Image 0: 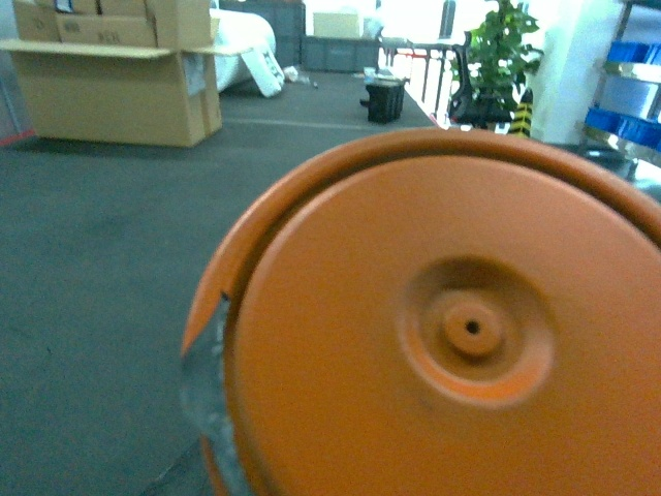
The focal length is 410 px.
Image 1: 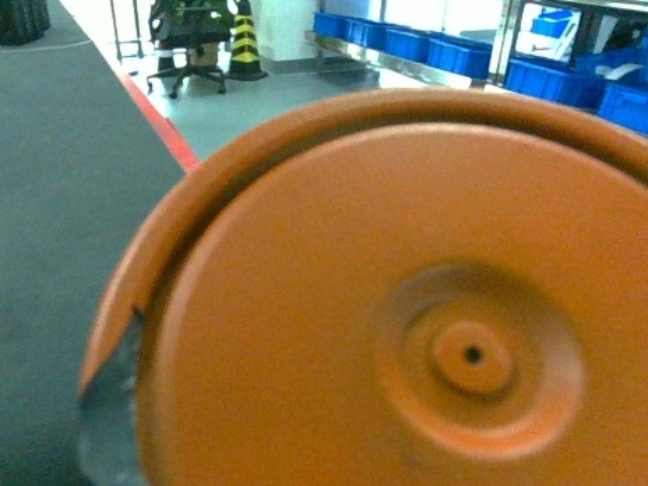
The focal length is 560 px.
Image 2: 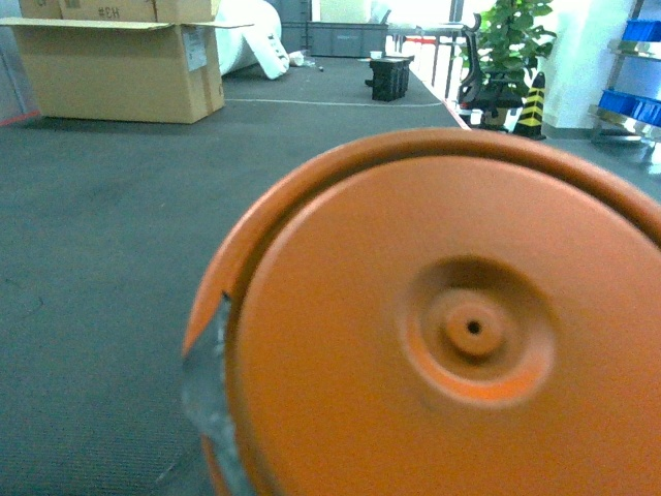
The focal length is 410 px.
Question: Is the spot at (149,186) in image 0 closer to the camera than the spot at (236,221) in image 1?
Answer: No.

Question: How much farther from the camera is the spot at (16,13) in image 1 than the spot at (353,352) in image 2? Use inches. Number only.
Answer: 53.0

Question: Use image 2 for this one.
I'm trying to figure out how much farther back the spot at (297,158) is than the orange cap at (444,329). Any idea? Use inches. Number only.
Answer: 33.6

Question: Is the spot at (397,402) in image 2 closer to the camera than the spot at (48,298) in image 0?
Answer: Yes.

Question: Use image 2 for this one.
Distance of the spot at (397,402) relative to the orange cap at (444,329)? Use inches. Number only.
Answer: 0.7

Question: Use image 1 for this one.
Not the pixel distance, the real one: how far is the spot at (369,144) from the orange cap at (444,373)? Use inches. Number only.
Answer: 1.5

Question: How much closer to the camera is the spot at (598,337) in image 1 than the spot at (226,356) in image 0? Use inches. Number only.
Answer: 0.8

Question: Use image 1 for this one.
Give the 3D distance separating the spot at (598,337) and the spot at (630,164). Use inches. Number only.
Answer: 1.1

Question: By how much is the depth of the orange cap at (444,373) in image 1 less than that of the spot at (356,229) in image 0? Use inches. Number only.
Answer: 1.2

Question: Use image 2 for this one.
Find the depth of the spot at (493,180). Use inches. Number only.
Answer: 3.8

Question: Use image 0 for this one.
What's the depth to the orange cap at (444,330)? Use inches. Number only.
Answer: 4.2

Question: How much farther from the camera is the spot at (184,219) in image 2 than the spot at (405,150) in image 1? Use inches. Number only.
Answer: 22.5

